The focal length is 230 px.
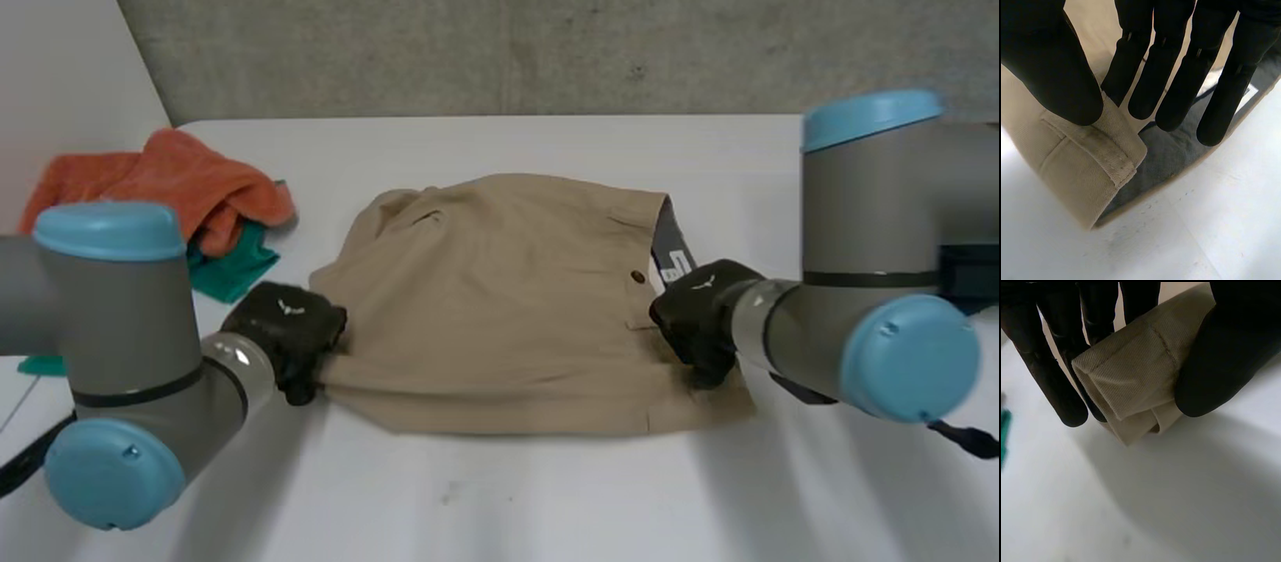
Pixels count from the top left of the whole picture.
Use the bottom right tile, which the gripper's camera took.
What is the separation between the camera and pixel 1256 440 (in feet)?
0.408

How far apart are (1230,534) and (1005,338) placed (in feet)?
2.063

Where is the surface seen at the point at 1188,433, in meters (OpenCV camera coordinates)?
(0.029, 0.008, 0.144)

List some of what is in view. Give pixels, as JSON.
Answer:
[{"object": "folded tan hem", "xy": [1131, 381]}]

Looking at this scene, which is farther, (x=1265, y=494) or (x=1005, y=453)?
(x=1005, y=453)

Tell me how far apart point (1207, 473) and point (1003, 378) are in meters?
0.384

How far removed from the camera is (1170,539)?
115 mm

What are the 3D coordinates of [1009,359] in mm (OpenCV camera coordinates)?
(-257, -123, 436)

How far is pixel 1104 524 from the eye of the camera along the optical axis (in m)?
0.136

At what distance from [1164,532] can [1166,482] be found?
27 mm

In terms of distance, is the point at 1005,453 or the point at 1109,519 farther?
the point at 1005,453

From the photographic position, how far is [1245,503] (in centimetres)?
11.1

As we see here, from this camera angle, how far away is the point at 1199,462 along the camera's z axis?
131 mm

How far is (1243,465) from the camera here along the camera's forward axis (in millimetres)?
121

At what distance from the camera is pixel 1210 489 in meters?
0.120

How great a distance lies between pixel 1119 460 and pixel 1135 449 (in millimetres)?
14

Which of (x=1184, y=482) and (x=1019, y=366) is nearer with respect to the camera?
(x=1184, y=482)

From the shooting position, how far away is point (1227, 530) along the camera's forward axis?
0.353 ft
